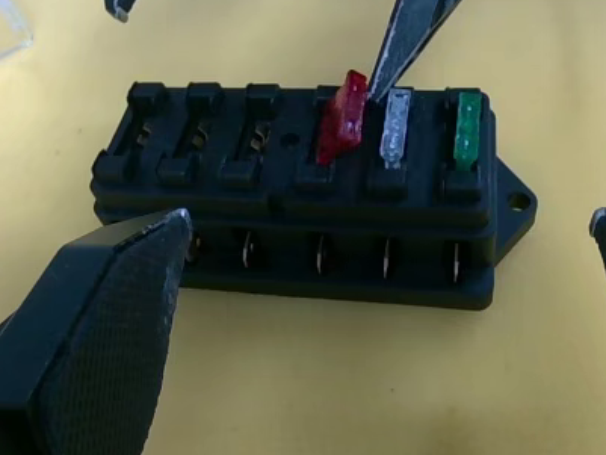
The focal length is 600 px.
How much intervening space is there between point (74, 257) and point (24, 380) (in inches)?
0.76

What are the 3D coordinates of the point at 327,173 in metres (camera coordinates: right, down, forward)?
(0.005, -0.012, 0.129)

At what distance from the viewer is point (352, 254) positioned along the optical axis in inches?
5.54

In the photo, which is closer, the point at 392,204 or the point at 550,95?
the point at 392,204

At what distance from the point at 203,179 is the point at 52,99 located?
88 millimetres

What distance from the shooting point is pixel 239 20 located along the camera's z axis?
20.4 centimetres

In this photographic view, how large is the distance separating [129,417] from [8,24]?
0.19 m

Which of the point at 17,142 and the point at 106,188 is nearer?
the point at 106,188

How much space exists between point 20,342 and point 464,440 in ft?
0.30

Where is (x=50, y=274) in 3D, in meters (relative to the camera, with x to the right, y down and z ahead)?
(-0.030, 0.005, 0.074)

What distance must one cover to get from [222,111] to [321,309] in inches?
2.16

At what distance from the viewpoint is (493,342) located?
13.4cm

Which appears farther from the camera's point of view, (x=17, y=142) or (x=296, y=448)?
(x=17, y=142)

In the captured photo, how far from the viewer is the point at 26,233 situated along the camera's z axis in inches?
6.69

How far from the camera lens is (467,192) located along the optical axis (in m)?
0.12

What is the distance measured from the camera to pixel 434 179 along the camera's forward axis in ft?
0.42

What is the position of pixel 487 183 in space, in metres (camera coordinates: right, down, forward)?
(0.038, -0.009, 0.122)

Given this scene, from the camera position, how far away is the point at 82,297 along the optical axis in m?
0.07

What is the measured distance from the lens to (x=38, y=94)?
199 mm

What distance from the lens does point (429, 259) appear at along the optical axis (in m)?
0.14

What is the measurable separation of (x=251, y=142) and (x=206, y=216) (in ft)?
0.07
